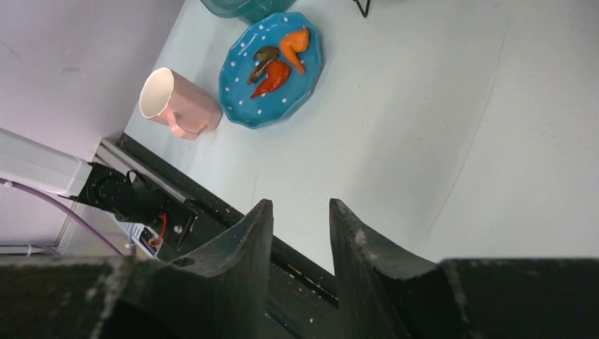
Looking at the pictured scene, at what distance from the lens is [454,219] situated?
1.052 feet

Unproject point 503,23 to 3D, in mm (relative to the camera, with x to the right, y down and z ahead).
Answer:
(228, -166, 339)

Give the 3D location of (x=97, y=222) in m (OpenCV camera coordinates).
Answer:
(-0.456, 0.116, 0.670)

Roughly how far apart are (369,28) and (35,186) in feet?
1.630

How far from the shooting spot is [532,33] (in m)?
0.322

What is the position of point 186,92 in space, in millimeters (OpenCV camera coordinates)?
(-174, -117, 455)

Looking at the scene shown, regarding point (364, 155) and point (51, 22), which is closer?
point (364, 155)

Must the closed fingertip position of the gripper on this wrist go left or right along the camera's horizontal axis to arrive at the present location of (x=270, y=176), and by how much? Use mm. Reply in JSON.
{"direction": "left", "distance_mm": 46}

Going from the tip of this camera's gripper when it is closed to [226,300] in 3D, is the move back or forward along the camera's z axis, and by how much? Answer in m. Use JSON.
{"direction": "back", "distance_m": 0.093}

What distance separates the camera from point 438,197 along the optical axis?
0.333 meters

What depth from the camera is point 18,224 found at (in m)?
0.676

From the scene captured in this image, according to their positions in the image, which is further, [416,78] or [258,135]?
[258,135]

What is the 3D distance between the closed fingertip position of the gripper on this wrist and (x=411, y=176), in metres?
0.240

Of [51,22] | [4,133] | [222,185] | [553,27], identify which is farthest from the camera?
[51,22]

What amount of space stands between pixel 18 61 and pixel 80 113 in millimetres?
140

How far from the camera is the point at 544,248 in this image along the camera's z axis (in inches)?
10.96

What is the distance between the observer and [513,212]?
0.971 feet

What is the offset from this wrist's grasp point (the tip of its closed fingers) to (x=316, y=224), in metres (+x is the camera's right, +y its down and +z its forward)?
(0.020, 0.053, 0.251)

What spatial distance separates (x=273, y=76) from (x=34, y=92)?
0.518m

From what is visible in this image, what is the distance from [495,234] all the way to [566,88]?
16.0 centimetres

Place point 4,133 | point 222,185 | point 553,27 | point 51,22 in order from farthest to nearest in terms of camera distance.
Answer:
point 51,22
point 222,185
point 4,133
point 553,27

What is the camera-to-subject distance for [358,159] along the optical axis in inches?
15.37

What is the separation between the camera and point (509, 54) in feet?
1.078

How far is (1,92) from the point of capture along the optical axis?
574mm

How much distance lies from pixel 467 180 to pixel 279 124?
0.269 m

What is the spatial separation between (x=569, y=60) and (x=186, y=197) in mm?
547

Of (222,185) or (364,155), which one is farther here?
(222,185)
